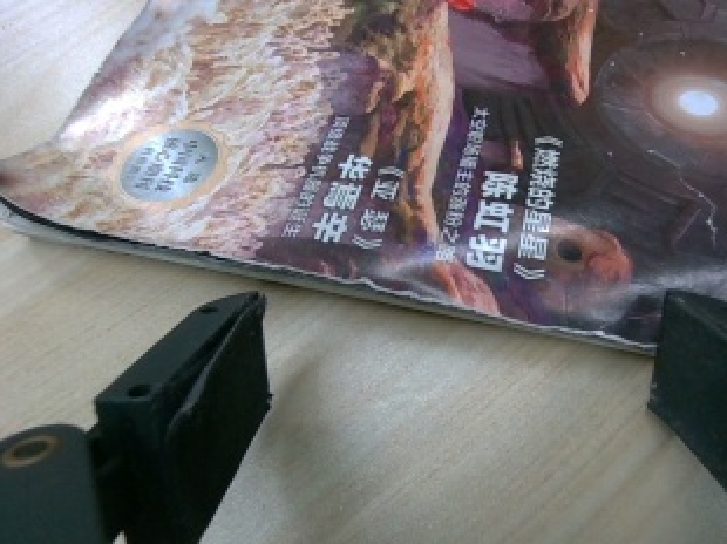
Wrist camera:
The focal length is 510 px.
Prompt: If one sentence says the magazine is not left of centre and another says the magazine is not right of centre, which sentence is wrong, the first or the second?
Response: the second

Prompt: Which half of the picture (left or right) would you mask so that the magazine disappears?
Response: right

